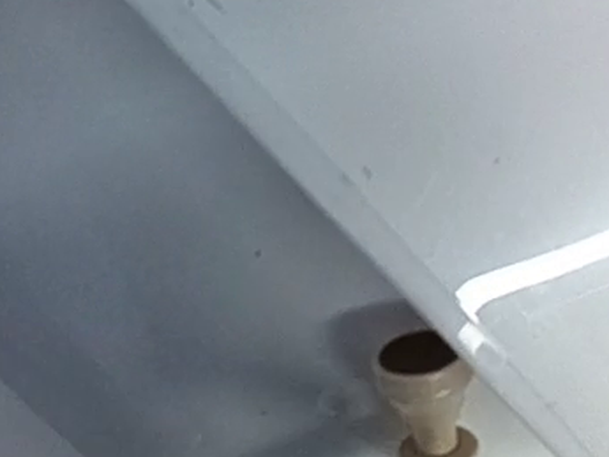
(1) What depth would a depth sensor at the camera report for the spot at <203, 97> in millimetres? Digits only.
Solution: 96
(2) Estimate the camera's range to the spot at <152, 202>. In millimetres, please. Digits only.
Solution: 100
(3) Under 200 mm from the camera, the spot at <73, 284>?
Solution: Yes.
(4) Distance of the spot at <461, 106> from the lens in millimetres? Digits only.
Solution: 95
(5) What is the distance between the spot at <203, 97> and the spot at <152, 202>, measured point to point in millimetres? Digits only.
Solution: 20
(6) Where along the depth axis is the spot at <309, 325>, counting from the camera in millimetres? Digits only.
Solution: 106
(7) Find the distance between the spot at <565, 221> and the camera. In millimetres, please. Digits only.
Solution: 100
